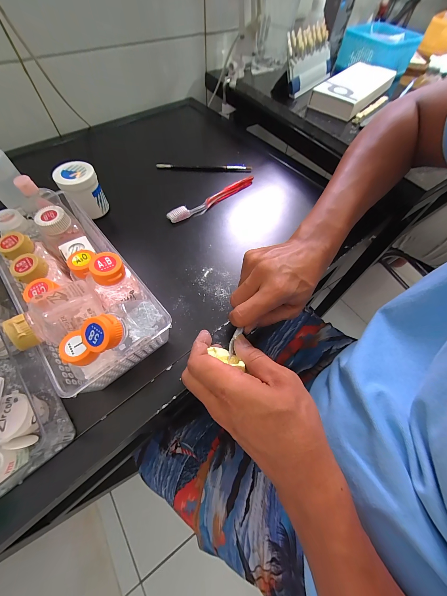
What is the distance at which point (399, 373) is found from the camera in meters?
0.246

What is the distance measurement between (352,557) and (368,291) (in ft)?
4.560

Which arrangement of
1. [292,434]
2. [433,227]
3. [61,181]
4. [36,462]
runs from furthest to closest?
1. [433,227]
2. [61,181]
3. [36,462]
4. [292,434]

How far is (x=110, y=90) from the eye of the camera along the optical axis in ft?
1.823

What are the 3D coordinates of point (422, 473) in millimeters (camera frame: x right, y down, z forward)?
(160, 140, 180)

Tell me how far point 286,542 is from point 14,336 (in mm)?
367

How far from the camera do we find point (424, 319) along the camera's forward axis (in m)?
0.245

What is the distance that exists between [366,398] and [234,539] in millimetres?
257

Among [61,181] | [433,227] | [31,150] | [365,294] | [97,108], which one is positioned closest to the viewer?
[61,181]

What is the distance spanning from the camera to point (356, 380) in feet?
0.799

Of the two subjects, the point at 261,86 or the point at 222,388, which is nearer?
the point at 222,388

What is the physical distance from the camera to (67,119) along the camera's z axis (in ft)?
1.557

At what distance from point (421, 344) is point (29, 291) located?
41.3 cm

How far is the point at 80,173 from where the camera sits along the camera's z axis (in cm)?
32.5

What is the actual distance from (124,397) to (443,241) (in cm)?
77.8

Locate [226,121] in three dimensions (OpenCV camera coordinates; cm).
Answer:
(0.8, -45.1, 57.4)

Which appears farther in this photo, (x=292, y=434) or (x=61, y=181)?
(x=61, y=181)

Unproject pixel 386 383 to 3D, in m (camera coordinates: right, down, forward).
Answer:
(0.174, 0.092, 0.241)

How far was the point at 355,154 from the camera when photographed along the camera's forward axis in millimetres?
300

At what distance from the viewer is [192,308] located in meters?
0.305

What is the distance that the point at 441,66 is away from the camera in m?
0.547

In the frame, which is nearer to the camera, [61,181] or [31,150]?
[61,181]

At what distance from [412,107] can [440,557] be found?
1.446 feet
